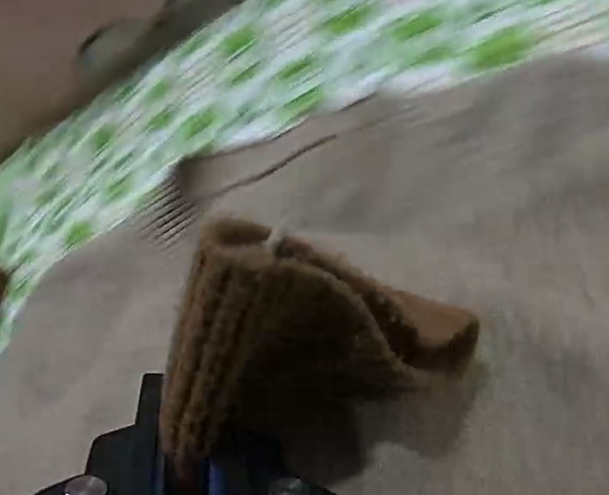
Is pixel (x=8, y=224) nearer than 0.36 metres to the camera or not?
no
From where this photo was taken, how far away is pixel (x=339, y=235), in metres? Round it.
Close to 0.25 metres.
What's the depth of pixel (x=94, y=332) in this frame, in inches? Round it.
I'd say 12 inches.
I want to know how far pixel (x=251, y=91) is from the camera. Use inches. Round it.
Depth: 13 inches.
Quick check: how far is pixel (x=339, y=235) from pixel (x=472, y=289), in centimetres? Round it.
Just about 7 centimetres.
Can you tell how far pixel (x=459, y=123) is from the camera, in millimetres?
The camera is 223 millimetres from pixel (x=459, y=123).
